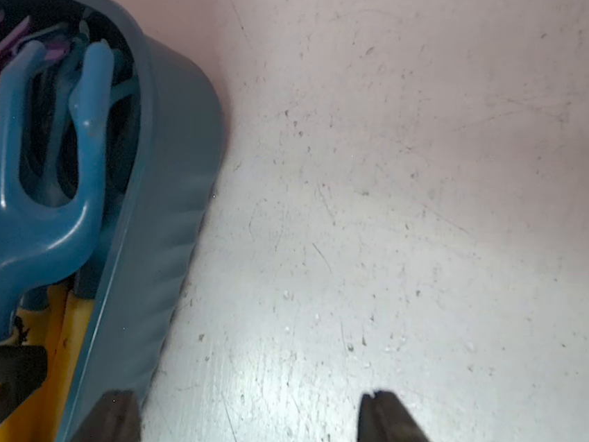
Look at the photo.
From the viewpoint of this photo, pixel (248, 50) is 21.0 cm away.
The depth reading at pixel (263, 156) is 21.0 cm.
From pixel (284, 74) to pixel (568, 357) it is 14.3 cm.
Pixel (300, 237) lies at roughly 20.5 cm from the camera.
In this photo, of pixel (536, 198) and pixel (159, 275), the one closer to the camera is pixel (536, 198).
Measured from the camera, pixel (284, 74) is 20.3 cm away.
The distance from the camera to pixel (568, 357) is 16.6 cm.
